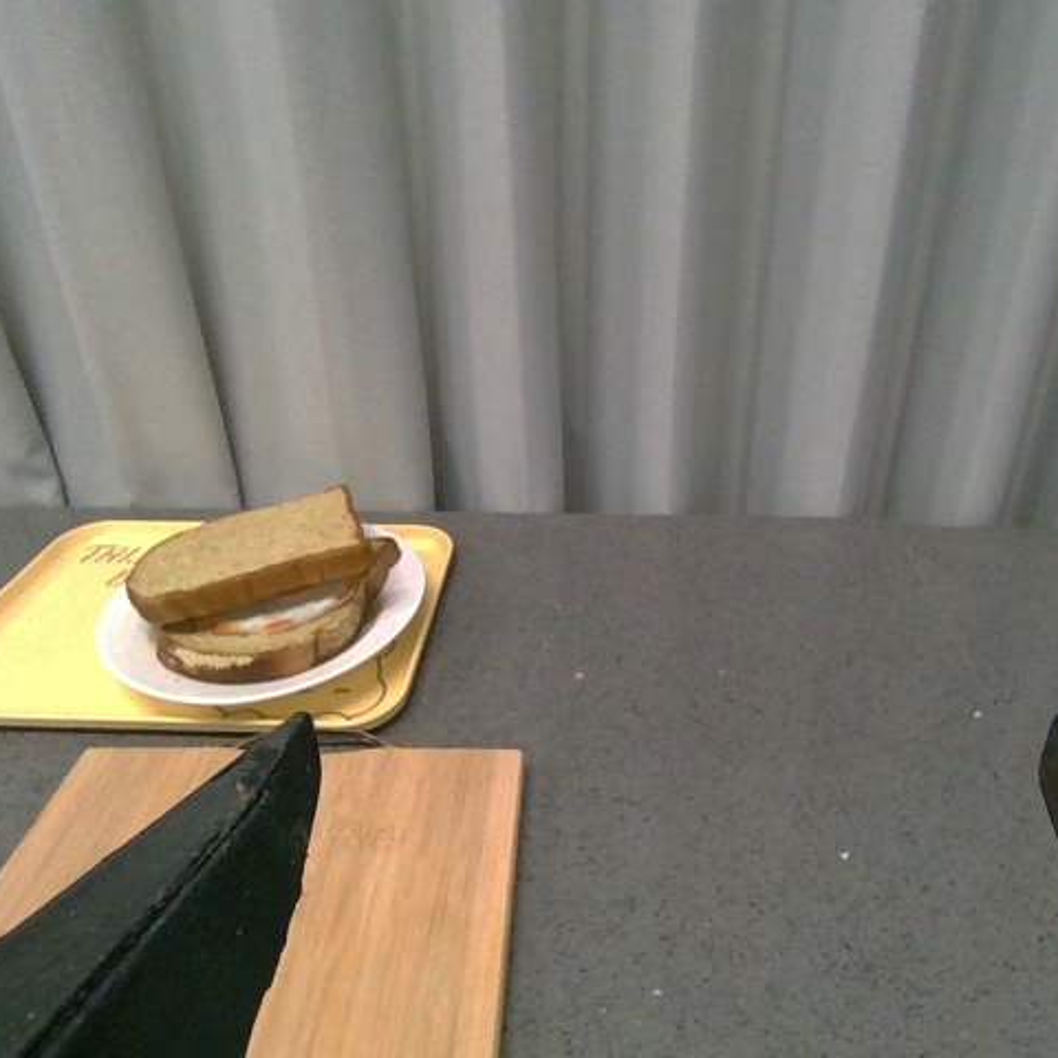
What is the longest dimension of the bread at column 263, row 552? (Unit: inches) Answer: About 5.4 in
